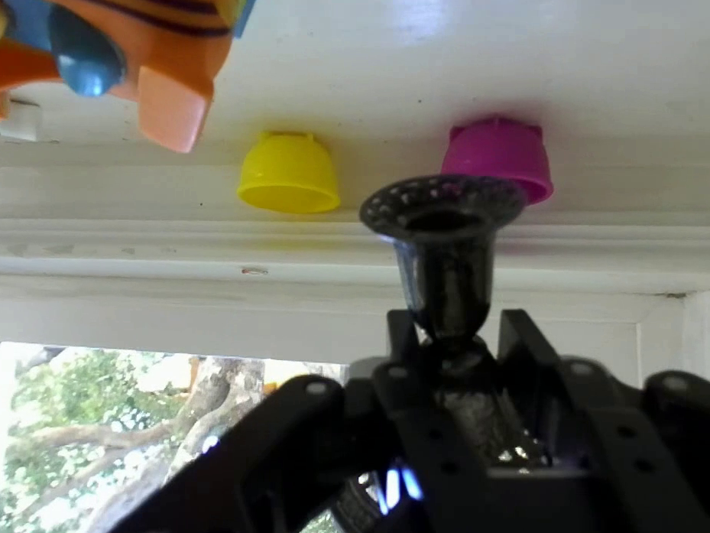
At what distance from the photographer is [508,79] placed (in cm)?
24.7

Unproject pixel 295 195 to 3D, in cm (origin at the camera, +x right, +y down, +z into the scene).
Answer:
(-3.5, -4.2, 33.2)

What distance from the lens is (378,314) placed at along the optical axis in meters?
0.40

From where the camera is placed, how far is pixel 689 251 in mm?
300

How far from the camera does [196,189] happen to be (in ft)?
1.21

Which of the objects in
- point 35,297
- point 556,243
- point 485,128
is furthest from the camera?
point 35,297

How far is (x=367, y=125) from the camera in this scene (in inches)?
12.07

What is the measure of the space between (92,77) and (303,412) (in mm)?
101

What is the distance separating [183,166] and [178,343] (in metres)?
0.14

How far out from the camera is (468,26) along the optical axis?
0.21m

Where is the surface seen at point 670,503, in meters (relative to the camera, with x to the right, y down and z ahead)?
(0.044, 0.033, 0.077)

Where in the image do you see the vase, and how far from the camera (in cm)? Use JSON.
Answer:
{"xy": [444, 274], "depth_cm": 16.9}

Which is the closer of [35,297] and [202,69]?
[202,69]

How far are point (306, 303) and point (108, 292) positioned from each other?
0.16 m

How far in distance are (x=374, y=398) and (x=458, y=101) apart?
19.1 cm

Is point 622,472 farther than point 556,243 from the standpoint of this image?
No

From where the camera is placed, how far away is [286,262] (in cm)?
33.3

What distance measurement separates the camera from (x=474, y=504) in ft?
0.26
